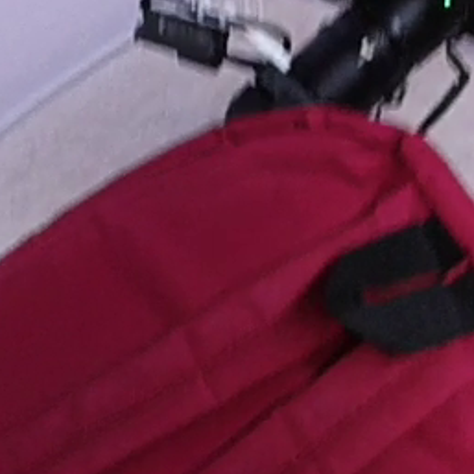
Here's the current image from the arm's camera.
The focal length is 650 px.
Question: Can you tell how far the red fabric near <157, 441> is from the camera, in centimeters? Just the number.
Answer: 27.6

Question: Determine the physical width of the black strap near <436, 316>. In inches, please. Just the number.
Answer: 2.2

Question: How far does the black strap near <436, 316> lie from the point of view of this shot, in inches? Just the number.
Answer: 10.5

